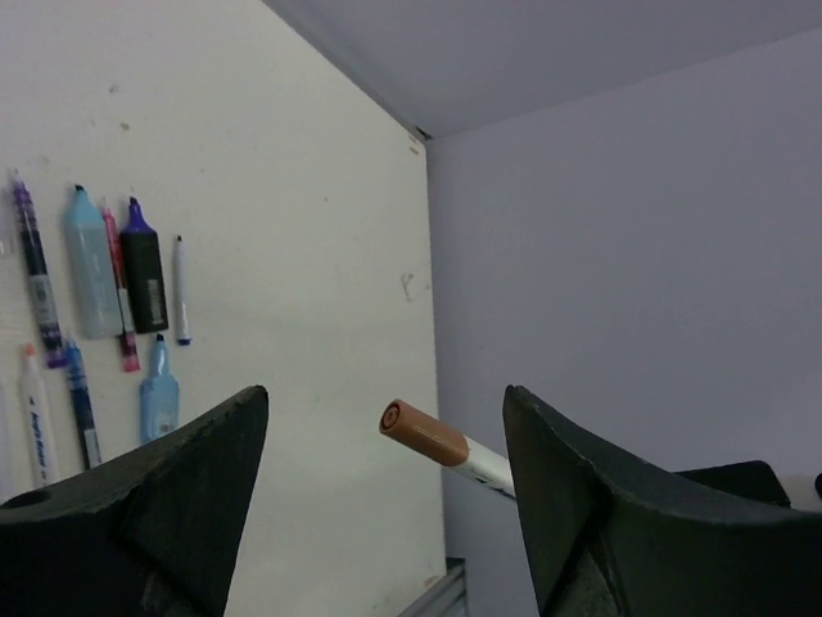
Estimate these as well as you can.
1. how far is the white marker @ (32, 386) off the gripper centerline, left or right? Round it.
My estimate is 22 centimeters left.
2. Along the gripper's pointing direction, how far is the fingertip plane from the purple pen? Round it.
Approximately 13 centimeters.
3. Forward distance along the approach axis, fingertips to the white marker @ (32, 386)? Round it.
Approx. 8 centimeters.
